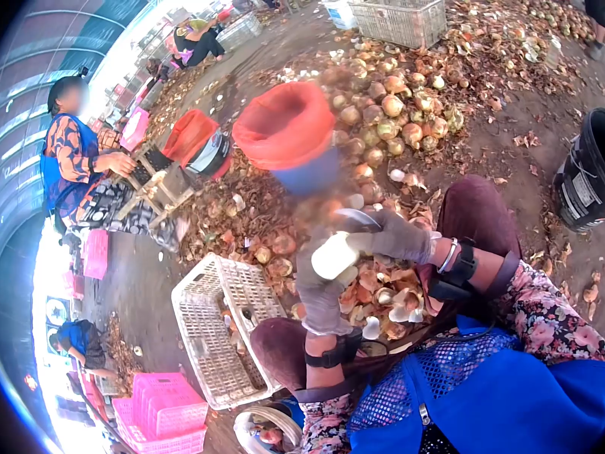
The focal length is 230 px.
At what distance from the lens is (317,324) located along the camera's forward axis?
32.9 cm

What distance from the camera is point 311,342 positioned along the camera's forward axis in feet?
1.102

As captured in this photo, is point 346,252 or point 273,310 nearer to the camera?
point 346,252

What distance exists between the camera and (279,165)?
72.2cm

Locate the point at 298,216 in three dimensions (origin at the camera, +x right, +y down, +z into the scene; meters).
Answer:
(-0.017, -0.041, 0.951)

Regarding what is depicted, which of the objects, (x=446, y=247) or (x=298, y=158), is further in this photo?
(x=298, y=158)

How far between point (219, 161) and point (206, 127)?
0.227m

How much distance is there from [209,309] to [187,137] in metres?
0.847

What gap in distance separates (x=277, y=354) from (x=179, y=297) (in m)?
0.703

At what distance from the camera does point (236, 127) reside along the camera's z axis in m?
0.739

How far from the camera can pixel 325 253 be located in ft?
1.103

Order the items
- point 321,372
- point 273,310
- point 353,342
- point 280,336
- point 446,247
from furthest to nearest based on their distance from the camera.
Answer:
point 273,310 → point 280,336 → point 353,342 → point 321,372 → point 446,247

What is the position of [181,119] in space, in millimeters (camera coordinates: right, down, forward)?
(-705, -593, 1099)

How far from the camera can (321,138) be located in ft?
2.232

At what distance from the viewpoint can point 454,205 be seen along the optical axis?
1.155ft

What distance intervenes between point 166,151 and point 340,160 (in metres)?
0.944

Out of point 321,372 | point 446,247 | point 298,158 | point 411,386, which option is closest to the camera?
point 411,386

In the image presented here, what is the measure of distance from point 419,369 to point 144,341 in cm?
202.7

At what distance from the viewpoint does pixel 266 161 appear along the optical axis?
0.717 metres

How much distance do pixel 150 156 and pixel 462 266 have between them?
1.096 metres

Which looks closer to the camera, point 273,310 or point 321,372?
point 321,372

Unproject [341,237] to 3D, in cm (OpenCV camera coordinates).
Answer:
(5.6, 1.6, 33.3)

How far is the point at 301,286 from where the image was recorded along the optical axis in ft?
1.134
